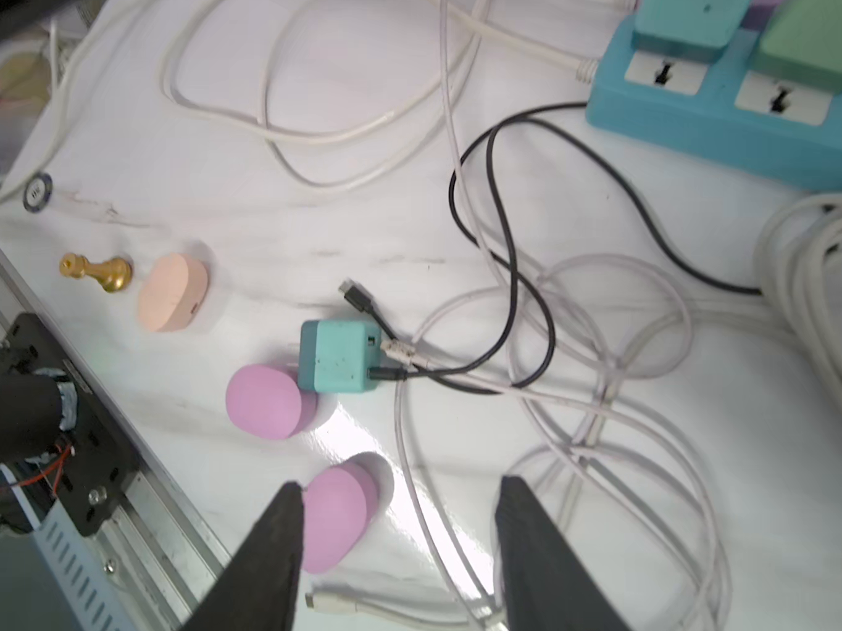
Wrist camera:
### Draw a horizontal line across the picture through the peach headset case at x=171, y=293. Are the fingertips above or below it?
below

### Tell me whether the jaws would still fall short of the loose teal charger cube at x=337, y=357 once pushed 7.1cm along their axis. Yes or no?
yes

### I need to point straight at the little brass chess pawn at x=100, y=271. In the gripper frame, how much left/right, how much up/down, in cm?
left: 24.4cm and down: 6.2cm

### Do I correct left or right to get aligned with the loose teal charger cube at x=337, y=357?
left

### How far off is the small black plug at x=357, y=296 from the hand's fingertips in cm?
18.6cm

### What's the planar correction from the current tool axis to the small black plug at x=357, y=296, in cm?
left: 2.6cm and down: 4.6cm

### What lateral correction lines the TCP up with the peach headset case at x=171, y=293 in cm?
left: 16.8cm

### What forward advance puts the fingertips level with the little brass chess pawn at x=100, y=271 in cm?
24.3cm

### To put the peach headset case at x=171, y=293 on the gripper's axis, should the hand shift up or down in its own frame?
down

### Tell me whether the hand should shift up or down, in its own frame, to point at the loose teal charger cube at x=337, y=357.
down

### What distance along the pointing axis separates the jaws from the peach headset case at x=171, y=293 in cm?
20.7cm

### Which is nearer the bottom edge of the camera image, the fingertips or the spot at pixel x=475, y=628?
the spot at pixel x=475, y=628

